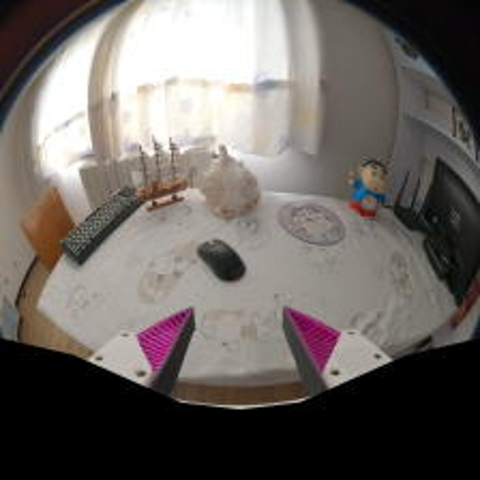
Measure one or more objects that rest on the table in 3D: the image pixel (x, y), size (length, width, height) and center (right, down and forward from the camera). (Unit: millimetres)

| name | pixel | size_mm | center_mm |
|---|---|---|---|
| black computer mouse | [217, 253] | [115, 58, 26] | [-41, 44, 406] |

